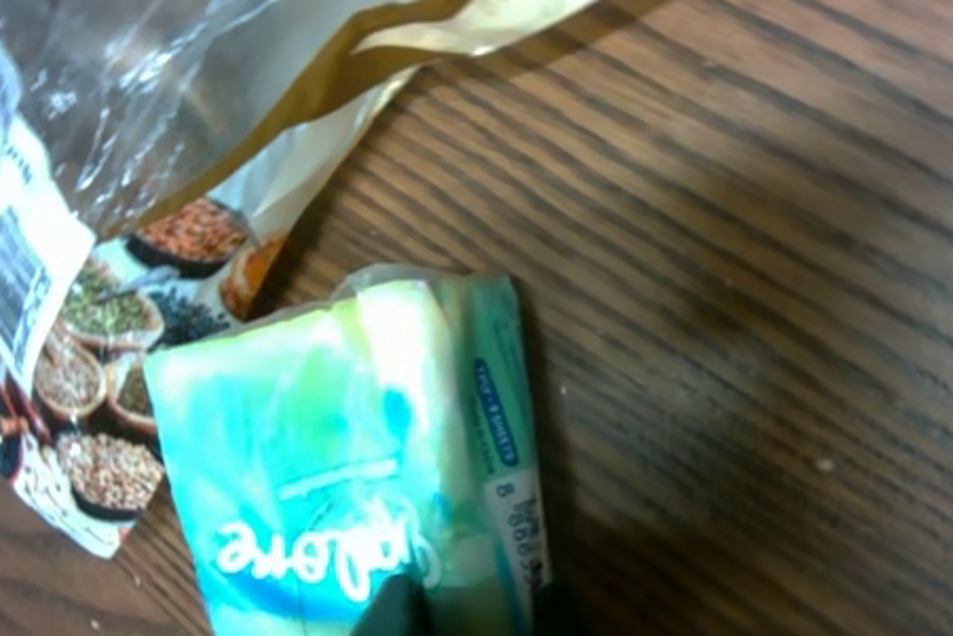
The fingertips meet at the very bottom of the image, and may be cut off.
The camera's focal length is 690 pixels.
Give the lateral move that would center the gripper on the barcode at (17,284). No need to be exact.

left: 75 mm

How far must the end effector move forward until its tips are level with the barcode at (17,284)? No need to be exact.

28 mm

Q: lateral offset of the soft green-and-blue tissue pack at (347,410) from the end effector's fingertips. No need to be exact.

left: 20 mm

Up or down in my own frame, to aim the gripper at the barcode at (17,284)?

up

